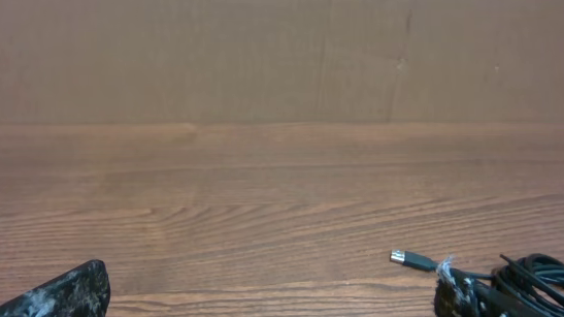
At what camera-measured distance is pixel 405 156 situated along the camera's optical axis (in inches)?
21.03

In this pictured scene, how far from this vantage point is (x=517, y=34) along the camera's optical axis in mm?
617

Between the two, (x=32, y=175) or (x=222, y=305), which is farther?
(x=32, y=175)

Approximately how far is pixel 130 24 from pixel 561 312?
24.40 inches

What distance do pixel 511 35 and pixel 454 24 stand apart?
121mm

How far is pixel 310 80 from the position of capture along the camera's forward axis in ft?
1.979

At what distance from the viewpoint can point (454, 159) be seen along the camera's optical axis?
53.2cm

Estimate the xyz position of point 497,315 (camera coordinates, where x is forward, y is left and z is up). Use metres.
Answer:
(0.070, -0.045, -0.033)

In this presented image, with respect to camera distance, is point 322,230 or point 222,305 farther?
point 322,230

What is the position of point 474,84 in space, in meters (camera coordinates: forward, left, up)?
(0.652, -0.373, 0.144)

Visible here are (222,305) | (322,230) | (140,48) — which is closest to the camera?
(222,305)

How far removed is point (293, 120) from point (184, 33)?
0.241m

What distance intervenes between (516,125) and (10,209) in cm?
84.5

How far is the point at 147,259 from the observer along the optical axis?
0.321m

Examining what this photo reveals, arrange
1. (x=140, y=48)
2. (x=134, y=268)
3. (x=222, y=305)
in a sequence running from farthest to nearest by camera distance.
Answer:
(x=140, y=48)
(x=134, y=268)
(x=222, y=305)

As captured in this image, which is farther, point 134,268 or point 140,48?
point 140,48

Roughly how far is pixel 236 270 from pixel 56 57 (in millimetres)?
466

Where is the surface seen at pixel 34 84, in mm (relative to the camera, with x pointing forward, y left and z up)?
(542, 407, 122)

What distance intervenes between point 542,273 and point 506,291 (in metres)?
0.054

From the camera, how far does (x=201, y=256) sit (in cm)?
32.8

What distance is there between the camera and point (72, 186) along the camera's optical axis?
0.421 meters

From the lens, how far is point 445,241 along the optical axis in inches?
14.39

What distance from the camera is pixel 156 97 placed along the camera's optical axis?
58.0 centimetres
